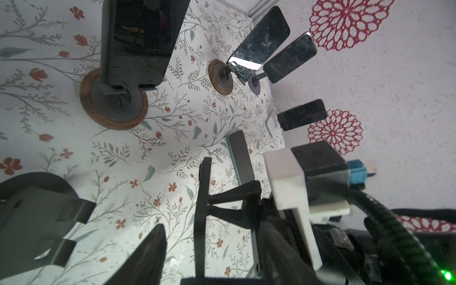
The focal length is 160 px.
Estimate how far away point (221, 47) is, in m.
0.474
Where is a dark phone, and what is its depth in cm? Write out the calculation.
Position in the image: (309, 113)
Edges: (298, 106), (305, 125)
Apparent span = sqrt((305 - 298)**2 + (125 - 106)**2) = 20 px
Actual span ~ 6.7 cm
Depth = focal length * actual span / apparent span = 160 * 6.7 / 20 = 53.6 cm
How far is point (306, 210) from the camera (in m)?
0.108
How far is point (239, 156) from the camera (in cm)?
43.4
